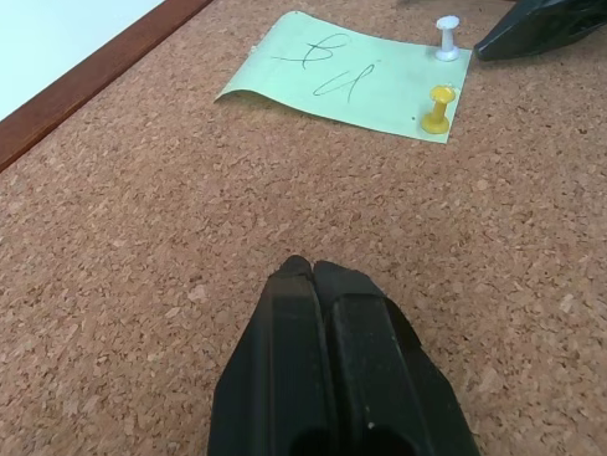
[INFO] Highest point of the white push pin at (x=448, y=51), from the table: 20 mm
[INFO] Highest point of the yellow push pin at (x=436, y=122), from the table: 20 mm
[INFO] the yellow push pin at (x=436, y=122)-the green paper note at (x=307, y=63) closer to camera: the yellow push pin
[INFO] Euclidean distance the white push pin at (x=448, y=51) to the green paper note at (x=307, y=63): 46 mm
